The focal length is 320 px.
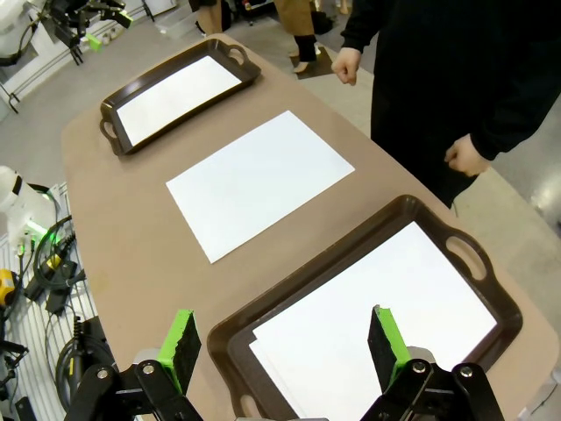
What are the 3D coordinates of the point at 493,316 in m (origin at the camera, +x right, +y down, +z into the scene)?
(0.315, 0.142, 0.383)

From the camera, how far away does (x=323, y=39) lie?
7.682ft

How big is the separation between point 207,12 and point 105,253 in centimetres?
209.9

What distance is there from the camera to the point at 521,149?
5.139 ft

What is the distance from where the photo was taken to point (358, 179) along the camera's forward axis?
537 millimetres

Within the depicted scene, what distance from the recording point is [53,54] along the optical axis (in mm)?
2982

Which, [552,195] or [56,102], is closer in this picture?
[552,195]

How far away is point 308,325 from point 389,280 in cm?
13.4

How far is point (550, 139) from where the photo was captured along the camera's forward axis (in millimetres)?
1576

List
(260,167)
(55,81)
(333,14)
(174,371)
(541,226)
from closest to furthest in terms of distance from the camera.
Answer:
1. (174,371)
2. (260,167)
3. (541,226)
4. (333,14)
5. (55,81)

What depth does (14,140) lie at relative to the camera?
2.500 m

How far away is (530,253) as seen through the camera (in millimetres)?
1262

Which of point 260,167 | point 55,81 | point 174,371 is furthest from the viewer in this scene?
point 55,81

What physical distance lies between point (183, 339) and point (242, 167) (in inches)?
19.36

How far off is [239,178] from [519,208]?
1.599 m

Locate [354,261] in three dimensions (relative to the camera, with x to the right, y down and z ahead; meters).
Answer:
(0.107, 0.061, 0.459)

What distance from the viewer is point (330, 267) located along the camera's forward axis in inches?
18.09

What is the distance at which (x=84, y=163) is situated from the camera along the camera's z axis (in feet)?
2.215

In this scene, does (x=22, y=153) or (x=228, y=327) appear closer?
(x=228, y=327)

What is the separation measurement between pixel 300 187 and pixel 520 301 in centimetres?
41.9

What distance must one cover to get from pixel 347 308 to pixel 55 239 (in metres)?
0.799

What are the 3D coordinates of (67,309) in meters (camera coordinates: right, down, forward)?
(-0.540, 0.223, 0.648)

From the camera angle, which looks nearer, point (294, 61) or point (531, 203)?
point (531, 203)
